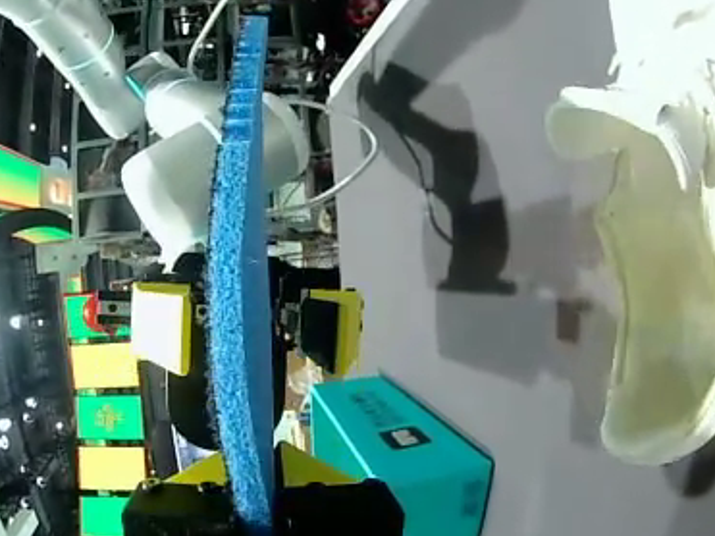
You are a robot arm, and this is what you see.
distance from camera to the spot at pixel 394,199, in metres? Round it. Approximately 0.67 m.
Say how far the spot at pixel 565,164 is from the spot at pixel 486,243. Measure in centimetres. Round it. About 15 cm, straight-line.
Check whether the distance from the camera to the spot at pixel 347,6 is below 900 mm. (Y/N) N.
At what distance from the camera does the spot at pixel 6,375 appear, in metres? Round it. That's 4.20 m.
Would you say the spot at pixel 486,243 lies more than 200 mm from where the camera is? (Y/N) Y.
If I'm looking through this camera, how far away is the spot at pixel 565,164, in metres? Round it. Approximately 0.31 m.
